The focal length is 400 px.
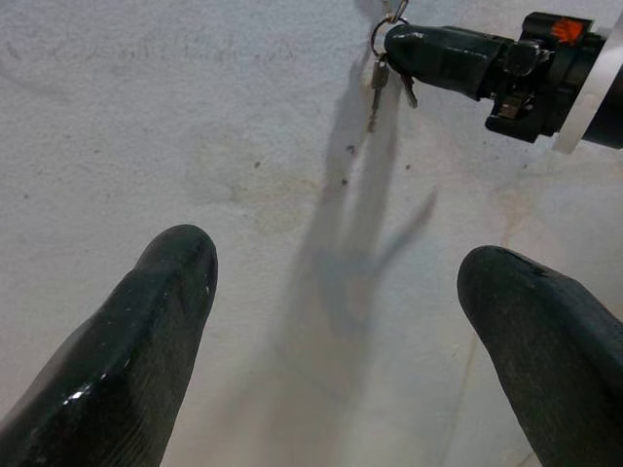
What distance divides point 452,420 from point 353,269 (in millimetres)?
289

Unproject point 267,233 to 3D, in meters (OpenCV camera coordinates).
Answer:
(-0.035, 0.001, 0.289)

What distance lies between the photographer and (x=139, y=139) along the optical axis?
0.234 m

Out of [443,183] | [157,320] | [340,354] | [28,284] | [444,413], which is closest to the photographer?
[157,320]

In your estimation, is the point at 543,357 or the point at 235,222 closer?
the point at 543,357

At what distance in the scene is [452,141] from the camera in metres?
0.306

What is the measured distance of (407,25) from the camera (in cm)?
23.5

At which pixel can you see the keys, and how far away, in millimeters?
(379, 82), 268 millimeters

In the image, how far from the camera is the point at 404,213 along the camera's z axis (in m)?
0.323

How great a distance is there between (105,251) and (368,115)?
19.9 cm

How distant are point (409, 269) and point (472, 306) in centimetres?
25.5

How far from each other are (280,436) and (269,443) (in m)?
0.014

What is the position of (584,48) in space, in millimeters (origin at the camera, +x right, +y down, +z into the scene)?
(126, -86, 185)

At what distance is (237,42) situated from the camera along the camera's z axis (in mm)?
225

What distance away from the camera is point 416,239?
0.338m

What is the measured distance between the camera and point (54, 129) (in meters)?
0.218

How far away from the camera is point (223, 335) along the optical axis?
320mm

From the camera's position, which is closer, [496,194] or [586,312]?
[586,312]
